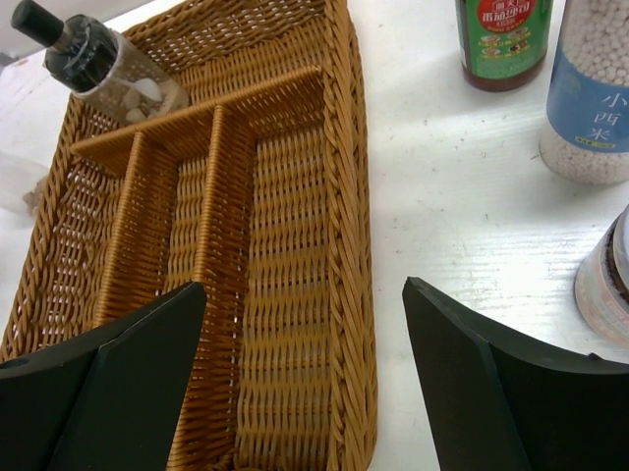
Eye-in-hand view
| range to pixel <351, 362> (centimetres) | 18.8 |
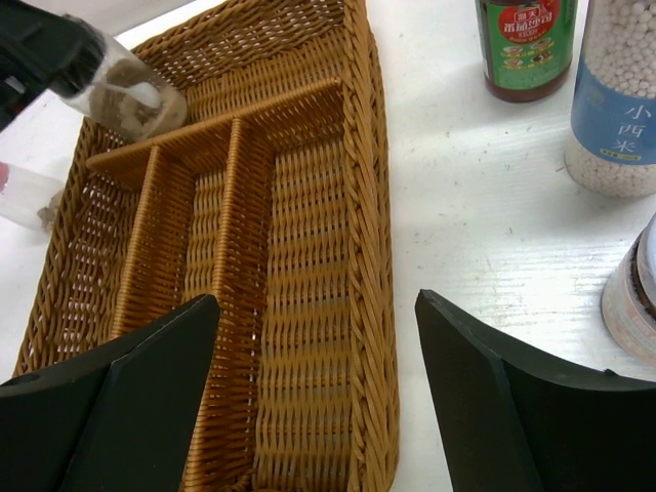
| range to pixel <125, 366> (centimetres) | 8.3 |
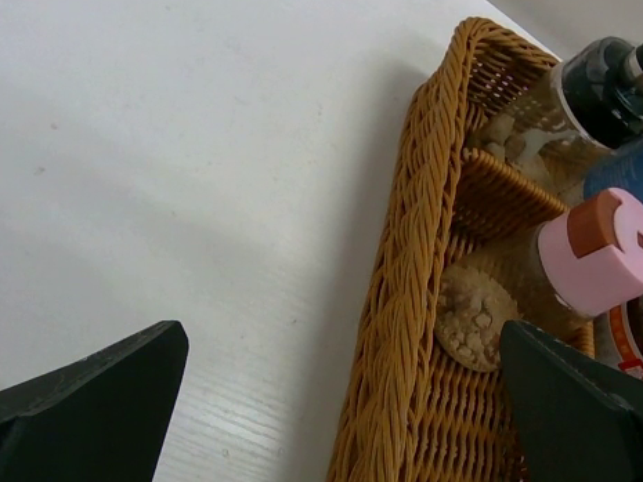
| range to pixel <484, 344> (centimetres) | 26.7 |
